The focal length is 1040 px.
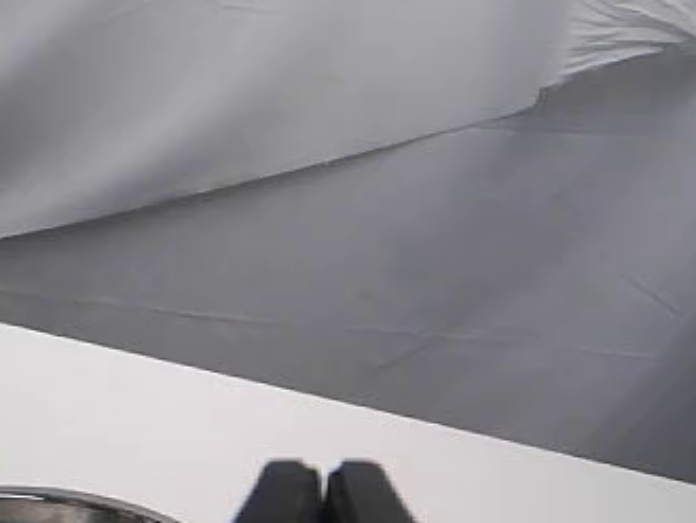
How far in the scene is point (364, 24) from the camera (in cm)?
115.1

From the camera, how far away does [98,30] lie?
1207 millimetres

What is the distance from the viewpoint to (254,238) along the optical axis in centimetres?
125.1

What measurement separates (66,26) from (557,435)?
29.43 inches

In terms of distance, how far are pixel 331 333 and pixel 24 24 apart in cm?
51.0

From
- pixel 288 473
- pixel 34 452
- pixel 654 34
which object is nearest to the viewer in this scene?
pixel 288 473

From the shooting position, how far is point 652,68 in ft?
3.67

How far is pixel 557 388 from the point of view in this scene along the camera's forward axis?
1228mm

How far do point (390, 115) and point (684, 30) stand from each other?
12.40 inches

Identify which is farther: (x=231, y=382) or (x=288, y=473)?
(x=231, y=382)

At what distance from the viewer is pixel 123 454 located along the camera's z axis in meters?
0.61

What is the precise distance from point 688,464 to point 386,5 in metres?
0.63

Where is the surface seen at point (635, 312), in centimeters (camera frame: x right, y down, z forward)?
(32.3, 5.8, 118.8)

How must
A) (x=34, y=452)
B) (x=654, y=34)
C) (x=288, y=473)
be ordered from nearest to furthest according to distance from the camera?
(x=288, y=473), (x=34, y=452), (x=654, y=34)

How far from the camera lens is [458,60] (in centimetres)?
114.5

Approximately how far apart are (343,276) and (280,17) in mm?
306

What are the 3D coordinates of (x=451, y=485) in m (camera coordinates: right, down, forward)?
(0.063, 0.137, 0.637)

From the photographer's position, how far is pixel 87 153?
49.48 inches

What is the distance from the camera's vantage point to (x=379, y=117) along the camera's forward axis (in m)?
1.18

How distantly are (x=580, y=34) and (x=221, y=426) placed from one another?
2.128ft

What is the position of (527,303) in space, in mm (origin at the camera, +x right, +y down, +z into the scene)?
(207, 49, 1209)

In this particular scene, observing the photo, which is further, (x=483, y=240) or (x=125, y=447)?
(x=483, y=240)

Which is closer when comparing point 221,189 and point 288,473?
point 288,473
